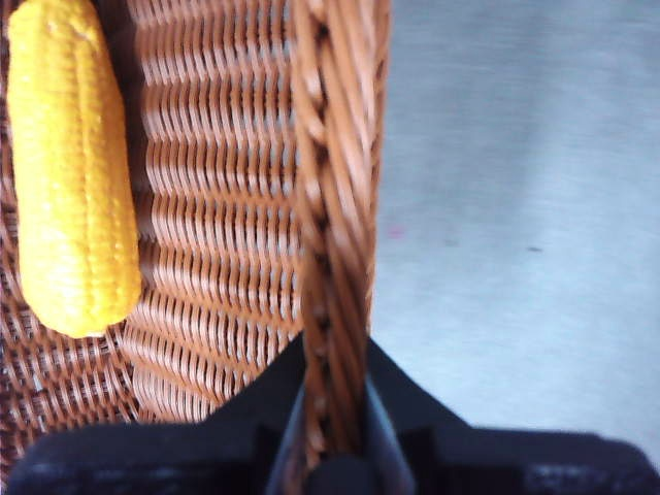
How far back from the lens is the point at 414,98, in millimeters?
301 millimeters

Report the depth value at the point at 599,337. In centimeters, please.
30.4 centimeters

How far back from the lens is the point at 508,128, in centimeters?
29.5 centimeters

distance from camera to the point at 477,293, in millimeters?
313 millimeters

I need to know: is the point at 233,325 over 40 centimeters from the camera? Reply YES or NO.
NO

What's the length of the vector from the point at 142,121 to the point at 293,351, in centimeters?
14.3 centimeters

